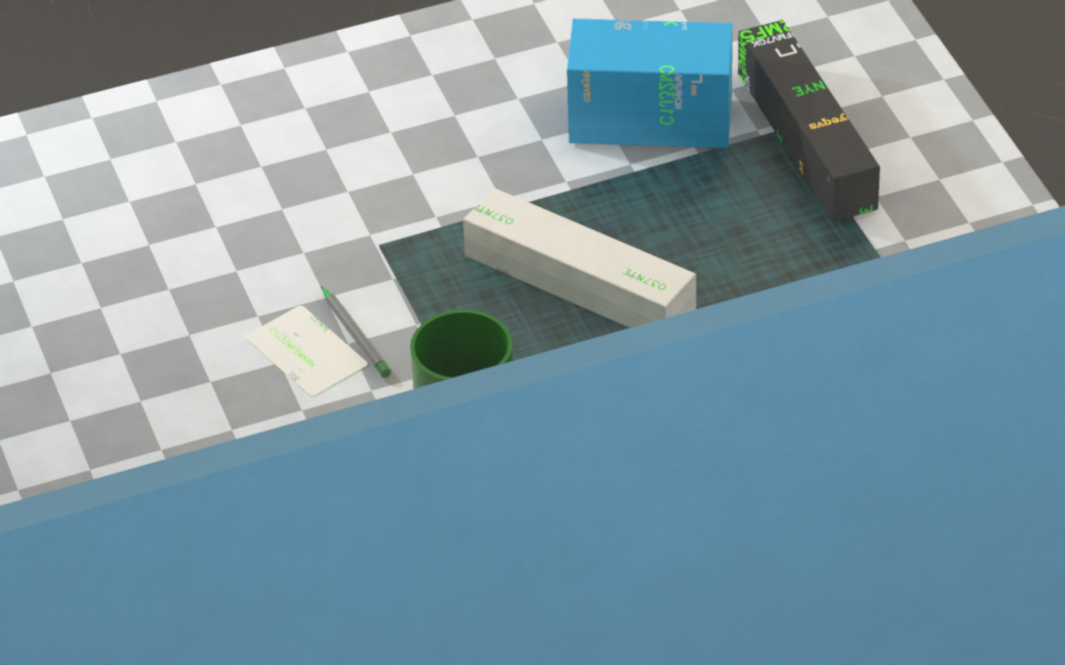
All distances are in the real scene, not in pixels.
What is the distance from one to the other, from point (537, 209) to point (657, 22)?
0.205 metres

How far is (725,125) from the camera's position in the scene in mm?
3024

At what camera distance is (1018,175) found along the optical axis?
3012 millimetres

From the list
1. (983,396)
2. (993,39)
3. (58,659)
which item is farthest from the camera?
(993,39)

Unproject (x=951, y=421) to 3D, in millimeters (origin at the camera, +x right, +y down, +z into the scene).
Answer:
(245, 52, 2230)

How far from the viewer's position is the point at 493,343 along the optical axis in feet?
9.206

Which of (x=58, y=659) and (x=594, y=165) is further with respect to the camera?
(x=594, y=165)

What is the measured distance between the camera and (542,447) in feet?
6.948

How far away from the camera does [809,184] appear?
9.858 feet

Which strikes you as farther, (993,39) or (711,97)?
(993,39)

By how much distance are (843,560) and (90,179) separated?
0.967 meters

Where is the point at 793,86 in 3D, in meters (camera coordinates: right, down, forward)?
(0.206, -0.195, 3.022)

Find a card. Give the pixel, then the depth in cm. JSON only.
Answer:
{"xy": [306, 351], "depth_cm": 289.0}

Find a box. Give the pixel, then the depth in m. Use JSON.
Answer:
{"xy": [650, 83], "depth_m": 3.000}

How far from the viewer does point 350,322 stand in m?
2.900

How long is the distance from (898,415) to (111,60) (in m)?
2.050

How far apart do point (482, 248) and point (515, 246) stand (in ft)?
0.118

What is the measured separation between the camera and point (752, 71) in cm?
306.6

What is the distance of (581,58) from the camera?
300.6cm
